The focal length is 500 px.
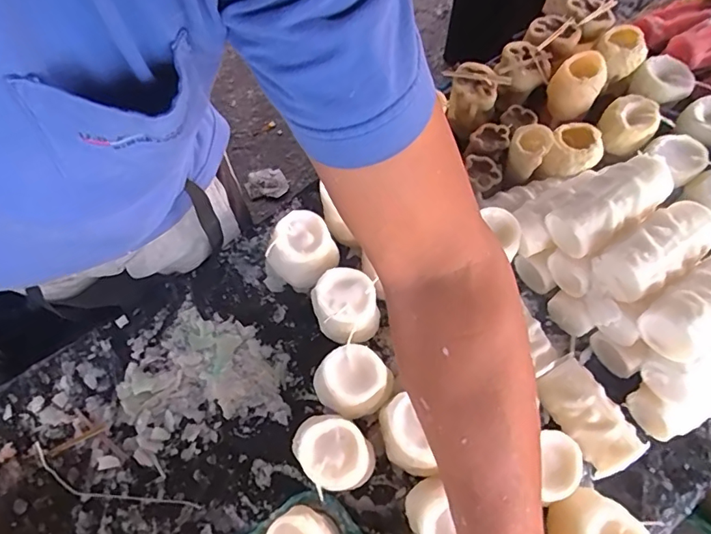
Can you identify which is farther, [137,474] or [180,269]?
[180,269]

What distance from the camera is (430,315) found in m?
0.32

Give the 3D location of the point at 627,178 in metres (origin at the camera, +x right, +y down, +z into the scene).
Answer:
(0.279, -0.091, 0.510)

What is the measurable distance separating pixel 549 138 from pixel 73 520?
68.9 centimetres

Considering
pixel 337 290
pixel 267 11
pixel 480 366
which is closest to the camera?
pixel 267 11

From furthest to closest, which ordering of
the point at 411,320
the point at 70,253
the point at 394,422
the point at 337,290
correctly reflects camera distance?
the point at 337,290, the point at 394,422, the point at 70,253, the point at 411,320

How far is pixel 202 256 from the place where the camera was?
60.9 cm

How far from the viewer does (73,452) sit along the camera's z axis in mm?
559

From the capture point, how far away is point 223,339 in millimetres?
607

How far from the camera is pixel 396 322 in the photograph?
0.34 meters

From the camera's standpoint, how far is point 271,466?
0.56 meters

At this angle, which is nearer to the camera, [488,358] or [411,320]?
[488,358]

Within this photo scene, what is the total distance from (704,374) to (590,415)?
116mm

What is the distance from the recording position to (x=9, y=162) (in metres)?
0.26

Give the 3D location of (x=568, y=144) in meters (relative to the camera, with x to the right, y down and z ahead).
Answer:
(0.267, -0.153, 0.625)

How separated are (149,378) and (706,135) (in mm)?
746

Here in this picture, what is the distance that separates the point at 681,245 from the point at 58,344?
3.856 ft

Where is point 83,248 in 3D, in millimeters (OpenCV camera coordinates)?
(-207, -14, 378)

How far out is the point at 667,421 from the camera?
1.713ft

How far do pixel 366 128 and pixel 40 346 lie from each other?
1115 millimetres

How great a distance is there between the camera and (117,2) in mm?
197

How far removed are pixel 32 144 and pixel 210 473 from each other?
1.382 ft

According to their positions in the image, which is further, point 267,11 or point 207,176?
point 207,176
